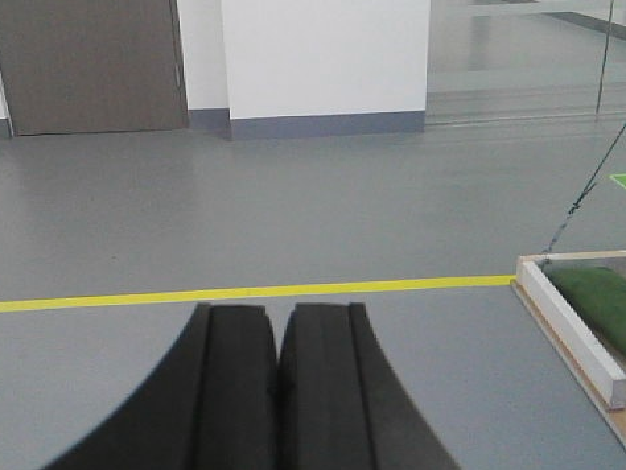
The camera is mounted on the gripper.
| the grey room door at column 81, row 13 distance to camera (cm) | 305.0 |
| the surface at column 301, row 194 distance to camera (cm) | 251.5 |
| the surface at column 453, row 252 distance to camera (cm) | 206.2 |
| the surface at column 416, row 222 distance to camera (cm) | 226.8 |
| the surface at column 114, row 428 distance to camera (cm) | 9.0 |
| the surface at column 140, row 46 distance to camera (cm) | 314.3 |
